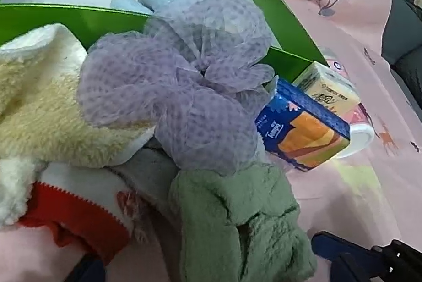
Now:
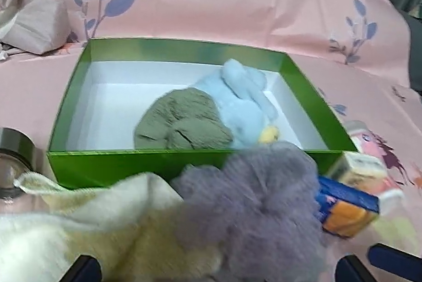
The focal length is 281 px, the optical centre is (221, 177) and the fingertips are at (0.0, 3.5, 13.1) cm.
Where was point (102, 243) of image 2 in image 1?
out of view
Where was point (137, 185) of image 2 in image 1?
[37, 30]
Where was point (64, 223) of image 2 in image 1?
out of view
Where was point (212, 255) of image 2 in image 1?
[119, 132]
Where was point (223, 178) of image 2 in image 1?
[147, 39]
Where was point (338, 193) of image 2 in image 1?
[302, 103]
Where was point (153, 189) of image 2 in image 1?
[57, 40]
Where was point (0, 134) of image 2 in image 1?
out of view
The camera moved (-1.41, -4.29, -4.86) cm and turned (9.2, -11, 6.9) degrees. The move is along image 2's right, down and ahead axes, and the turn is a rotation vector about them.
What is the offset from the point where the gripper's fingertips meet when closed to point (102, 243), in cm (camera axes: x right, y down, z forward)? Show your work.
Same point in image 1: out of view, so can't triangulate
Estimated depth ≈ 13.1 cm
Right of the camera ≈ -6.0 cm
Down from the camera ≈ 3.3 cm
Offset = (right, down, depth) − fingertips = (-6.0, 3.3, 13.1) − (0.0, 3.5, 13.1) = (-6.0, -0.2, 0.0) cm
Between the fingers? no
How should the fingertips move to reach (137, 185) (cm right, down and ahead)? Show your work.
Same point in image 1: (37, 30)
Lens distortion: too large to triangulate
Estimated depth ≈ 16.1 cm
Right of the camera ≈ -5.0 cm
Down from the camera ≈ 0.4 cm
Offset = (right, down, depth) − fingertips = (-5.0, 0.4, 16.1) − (0.0, 3.5, 13.1) = (-5.0, -3.1, 3.0) cm
Between the fingers? no
